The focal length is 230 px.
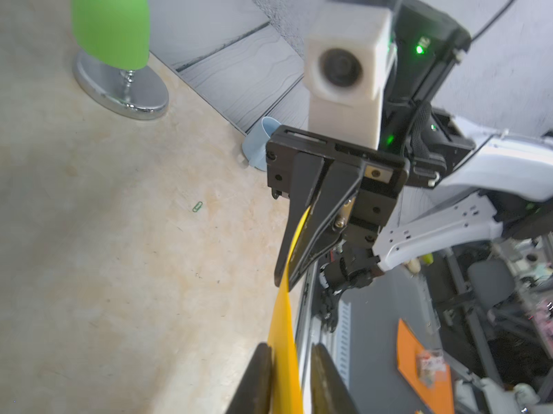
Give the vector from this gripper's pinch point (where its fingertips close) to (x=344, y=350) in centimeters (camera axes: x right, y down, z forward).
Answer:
(14.0, 23.0, 38.0)

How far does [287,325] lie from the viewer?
83 mm

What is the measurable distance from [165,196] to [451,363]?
95.7cm

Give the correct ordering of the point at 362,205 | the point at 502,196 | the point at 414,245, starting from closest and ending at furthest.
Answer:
the point at 362,205 → the point at 502,196 → the point at 414,245

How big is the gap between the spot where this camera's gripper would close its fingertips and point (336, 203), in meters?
0.080

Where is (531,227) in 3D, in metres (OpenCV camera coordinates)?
(0.366, 0.027, 0.318)

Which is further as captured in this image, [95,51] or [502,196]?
[502,196]

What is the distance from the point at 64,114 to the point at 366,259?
554 mm

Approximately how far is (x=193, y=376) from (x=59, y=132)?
0.372 meters

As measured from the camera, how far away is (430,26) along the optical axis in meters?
0.151

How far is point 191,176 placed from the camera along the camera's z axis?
0.456 m

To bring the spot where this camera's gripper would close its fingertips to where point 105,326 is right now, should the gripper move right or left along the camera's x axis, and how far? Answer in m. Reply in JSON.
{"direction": "left", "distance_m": 0.203}

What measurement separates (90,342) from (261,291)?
9.70 inches

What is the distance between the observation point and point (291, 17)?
0.534 metres

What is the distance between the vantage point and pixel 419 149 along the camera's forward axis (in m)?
0.213

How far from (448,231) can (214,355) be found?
0.413 meters

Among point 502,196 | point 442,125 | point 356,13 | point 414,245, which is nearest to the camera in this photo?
point 356,13

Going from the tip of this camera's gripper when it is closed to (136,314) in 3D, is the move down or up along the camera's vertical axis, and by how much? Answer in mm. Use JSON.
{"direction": "down", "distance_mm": 74}

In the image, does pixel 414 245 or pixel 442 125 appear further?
pixel 414 245

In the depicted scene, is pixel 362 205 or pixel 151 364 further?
pixel 151 364

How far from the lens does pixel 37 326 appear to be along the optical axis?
240 mm

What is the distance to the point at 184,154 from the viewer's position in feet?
1.550

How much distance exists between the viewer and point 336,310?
1.638ft

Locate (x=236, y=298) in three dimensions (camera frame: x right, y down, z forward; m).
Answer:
(-0.066, 0.146, 0.388)

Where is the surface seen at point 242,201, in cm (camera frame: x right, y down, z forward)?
(-7.2, -0.9, 50.7)

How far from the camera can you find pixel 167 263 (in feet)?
1.145

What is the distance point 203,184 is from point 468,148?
0.409 meters
